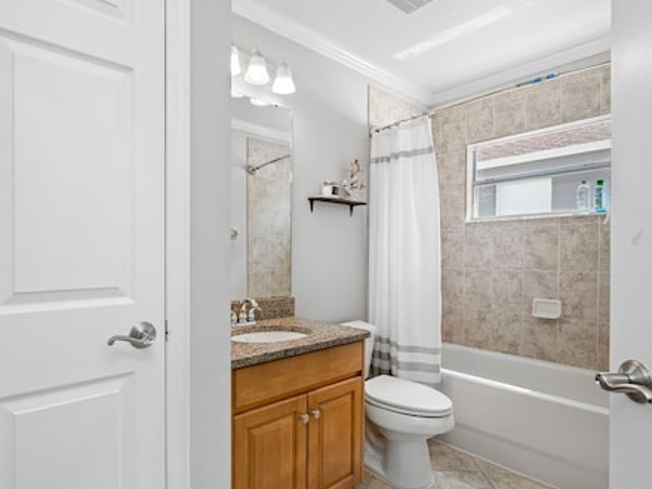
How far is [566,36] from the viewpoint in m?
2.54

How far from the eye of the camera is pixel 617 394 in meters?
0.75

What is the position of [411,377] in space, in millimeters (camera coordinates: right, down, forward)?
(522, 844, 2429)

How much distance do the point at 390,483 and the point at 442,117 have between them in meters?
2.66

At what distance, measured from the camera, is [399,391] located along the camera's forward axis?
213 cm

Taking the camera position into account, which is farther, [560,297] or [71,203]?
[560,297]

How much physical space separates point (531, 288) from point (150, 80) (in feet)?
8.81

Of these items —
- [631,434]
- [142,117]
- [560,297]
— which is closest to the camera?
[631,434]

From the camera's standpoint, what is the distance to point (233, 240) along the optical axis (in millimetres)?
1966

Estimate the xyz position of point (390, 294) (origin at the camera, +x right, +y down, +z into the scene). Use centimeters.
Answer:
(42, 34, 262)

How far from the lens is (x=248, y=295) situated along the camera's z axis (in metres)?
2.02

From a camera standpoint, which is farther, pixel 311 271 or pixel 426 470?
pixel 311 271

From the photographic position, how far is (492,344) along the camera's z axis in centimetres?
290

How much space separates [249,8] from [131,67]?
145cm

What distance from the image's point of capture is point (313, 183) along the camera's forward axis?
2448mm

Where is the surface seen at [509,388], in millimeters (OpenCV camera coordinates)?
(1037, 839, 2273)

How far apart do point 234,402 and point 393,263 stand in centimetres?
160

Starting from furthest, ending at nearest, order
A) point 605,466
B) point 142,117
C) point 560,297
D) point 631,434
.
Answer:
point 560,297 > point 605,466 > point 142,117 > point 631,434

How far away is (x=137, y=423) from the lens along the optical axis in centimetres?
87

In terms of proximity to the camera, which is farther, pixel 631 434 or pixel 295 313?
pixel 295 313

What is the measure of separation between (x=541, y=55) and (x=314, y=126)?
163 centimetres

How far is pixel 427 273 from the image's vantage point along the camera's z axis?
249 centimetres

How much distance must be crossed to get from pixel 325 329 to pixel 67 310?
1252mm
